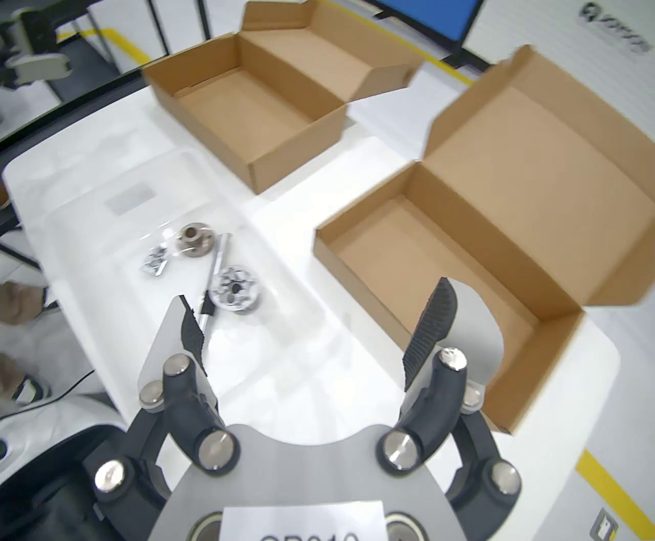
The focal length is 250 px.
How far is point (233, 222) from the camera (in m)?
0.378
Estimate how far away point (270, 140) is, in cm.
44.6
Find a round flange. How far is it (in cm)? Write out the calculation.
Location: (196, 239)
Edge pixels: (176, 240), (215, 240)
Size in pixels = 215 − 176 = 39 px
Actual size ≈ 5.4 cm
Distance = focal length × actual size / size in pixels = 250 × 5.4 / 39 = 34.6 cm
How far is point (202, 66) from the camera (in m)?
0.468
